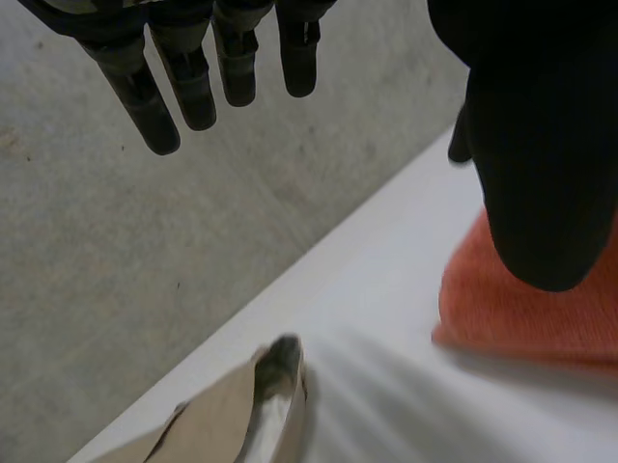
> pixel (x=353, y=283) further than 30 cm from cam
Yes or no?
yes
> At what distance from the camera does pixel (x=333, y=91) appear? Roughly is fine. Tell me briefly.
The picture puts pixel (x=333, y=91) at a depth of 69 cm.
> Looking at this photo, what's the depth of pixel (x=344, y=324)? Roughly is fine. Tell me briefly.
Along the camera's viewing axis, pixel (x=344, y=324) is 39 cm out.
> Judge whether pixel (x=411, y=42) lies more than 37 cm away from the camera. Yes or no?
yes
